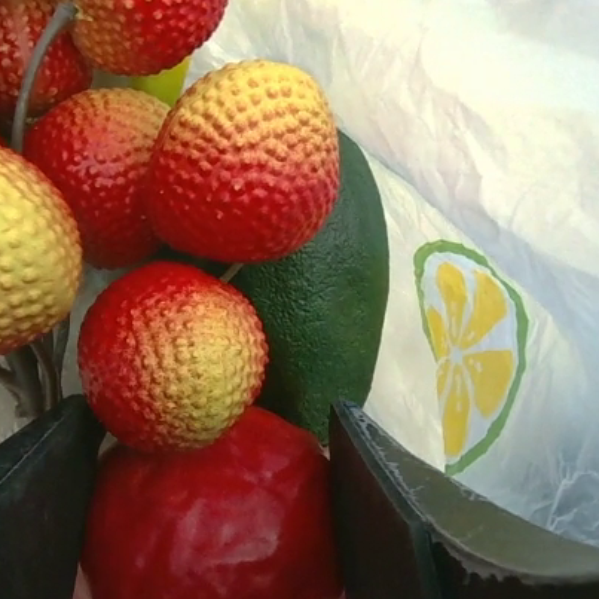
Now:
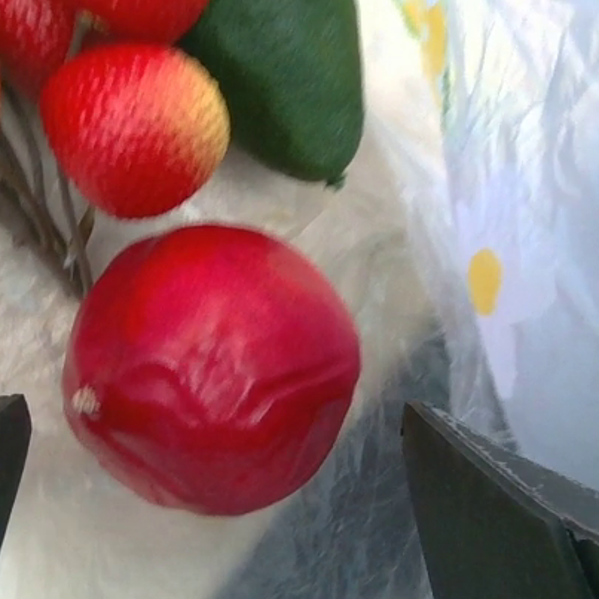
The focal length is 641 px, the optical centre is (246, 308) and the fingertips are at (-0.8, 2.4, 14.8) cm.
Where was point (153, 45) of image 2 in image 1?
[212, 275]
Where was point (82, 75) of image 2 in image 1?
[139, 288]
